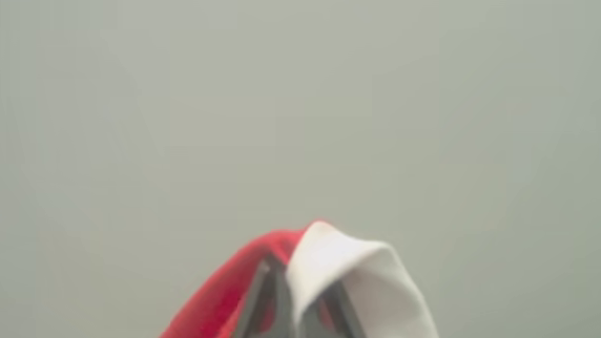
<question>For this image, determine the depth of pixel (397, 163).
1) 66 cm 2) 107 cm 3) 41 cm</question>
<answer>1)</answer>
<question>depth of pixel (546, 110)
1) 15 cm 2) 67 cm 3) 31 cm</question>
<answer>2)</answer>
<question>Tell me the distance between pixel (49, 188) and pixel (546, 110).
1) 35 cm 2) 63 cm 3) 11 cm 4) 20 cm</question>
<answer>2)</answer>
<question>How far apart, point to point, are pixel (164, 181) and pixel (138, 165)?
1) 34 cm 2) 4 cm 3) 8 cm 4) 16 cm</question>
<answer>2)</answer>
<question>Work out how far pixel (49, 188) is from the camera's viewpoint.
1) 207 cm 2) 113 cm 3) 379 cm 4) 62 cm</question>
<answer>4)</answer>
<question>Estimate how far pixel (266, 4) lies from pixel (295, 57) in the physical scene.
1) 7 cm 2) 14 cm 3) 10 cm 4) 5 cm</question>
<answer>1)</answer>
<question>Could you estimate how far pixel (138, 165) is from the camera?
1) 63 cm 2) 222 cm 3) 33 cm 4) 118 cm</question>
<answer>1)</answer>
